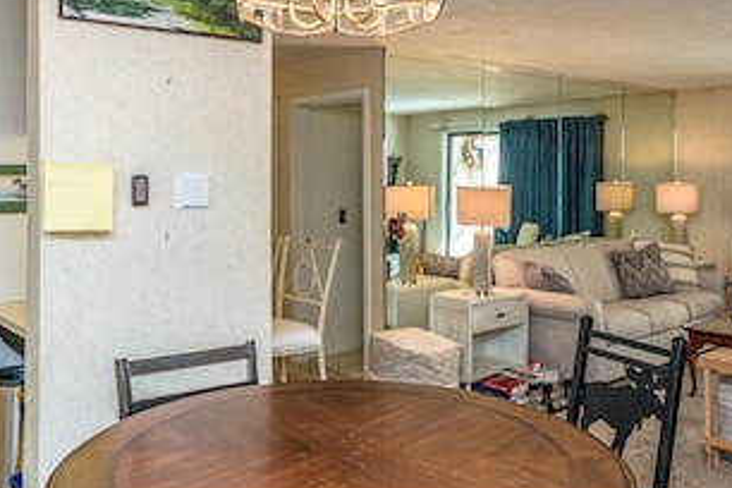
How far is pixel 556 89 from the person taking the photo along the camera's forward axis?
19.9 feet

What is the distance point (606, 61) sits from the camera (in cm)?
528

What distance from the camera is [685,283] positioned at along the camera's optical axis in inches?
244

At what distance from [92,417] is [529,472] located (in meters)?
1.54

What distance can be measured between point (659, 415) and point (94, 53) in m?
2.01

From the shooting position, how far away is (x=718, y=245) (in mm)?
7087

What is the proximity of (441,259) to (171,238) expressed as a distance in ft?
10.1

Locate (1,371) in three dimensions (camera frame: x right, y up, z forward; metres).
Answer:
(-1.58, -0.54, 3.19)

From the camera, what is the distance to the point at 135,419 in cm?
181

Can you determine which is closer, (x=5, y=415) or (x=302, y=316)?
(x=5, y=415)

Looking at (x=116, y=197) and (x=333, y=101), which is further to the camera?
(x=333, y=101)

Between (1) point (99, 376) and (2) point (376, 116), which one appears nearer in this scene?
(1) point (99, 376)

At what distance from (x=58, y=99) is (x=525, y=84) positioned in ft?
14.0

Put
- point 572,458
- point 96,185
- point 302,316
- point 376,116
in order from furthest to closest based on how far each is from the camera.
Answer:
point 302,316
point 376,116
point 96,185
point 572,458

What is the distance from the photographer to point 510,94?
5.71 m

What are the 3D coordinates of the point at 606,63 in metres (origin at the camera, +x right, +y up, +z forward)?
(1.82, 1.38, 5.40)

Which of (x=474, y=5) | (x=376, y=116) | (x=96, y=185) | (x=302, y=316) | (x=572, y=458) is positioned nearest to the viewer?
(x=572, y=458)

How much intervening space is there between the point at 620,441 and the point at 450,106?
12.4 feet

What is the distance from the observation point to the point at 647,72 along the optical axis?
593 cm

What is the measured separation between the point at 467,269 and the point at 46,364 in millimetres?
3401

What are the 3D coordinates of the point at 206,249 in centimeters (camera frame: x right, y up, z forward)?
(-58, -1, 265)

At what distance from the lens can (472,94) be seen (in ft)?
18.1

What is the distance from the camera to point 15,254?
3.38m
